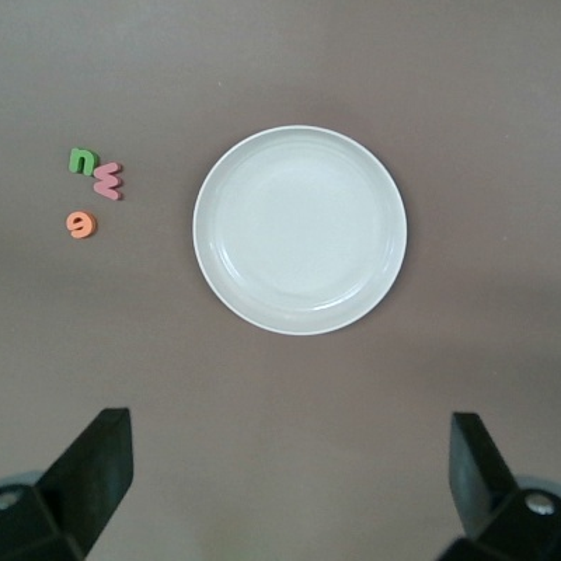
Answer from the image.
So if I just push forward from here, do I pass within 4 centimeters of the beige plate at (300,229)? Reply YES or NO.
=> YES.
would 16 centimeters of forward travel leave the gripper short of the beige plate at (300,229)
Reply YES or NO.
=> YES.
